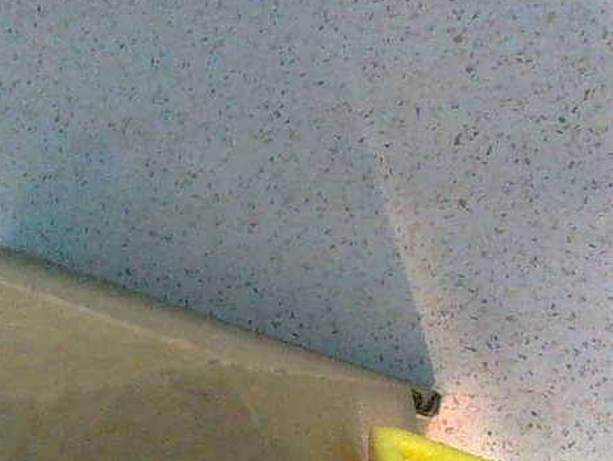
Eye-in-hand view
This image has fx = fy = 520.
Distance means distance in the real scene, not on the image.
Q1. From the spot at pixel (220, 219), how far is the spot at pixel (458, 25)?
A1. 0.159 m.

Q2. What depth does the camera see the spot at pixel (421, 431) at?
A2. 0.229 m.

Q3. How far apart are the spot at pixel (421, 431) and the spot at pixel (257, 198) in real space, point to point?
A3. 0.145 m.

